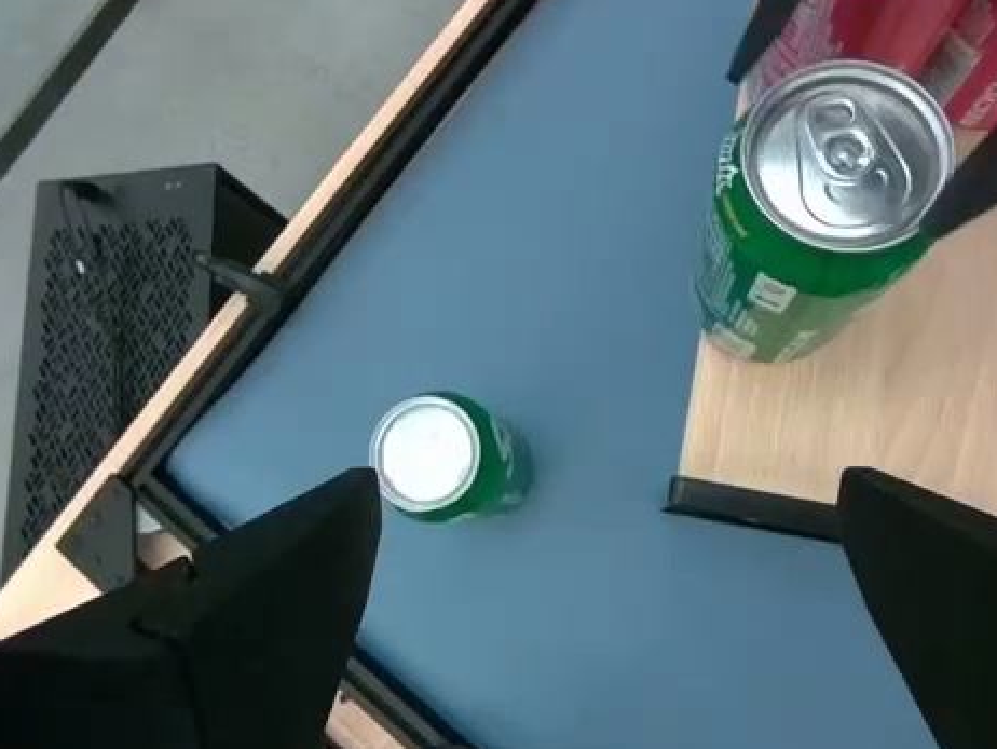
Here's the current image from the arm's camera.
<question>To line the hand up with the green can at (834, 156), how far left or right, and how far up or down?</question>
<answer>Right: 6.9 cm and up: 4.8 cm.</answer>
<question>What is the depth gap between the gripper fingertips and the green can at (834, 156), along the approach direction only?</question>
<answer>10.6 cm.</answer>
